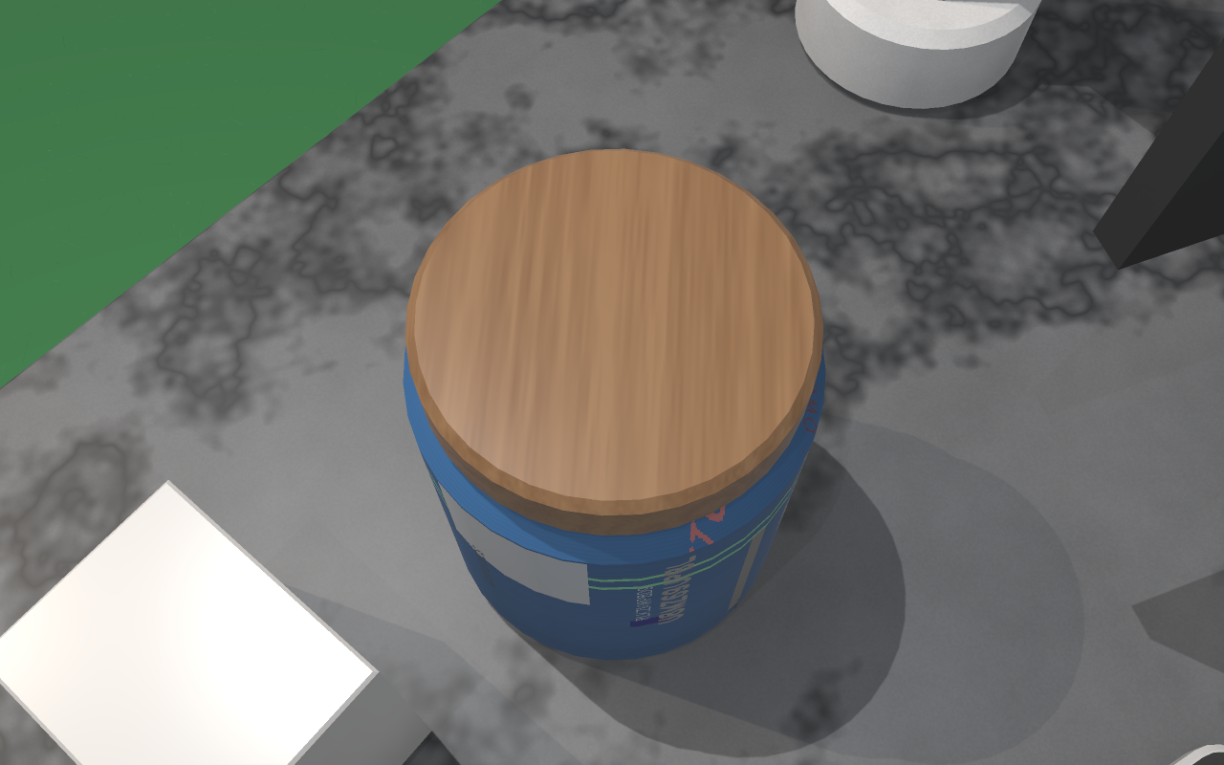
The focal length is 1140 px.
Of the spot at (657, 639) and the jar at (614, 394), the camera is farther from the spot at (657, 639).
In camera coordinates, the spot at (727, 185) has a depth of 22.5 centimeters.
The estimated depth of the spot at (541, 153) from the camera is 36.1 centimeters.
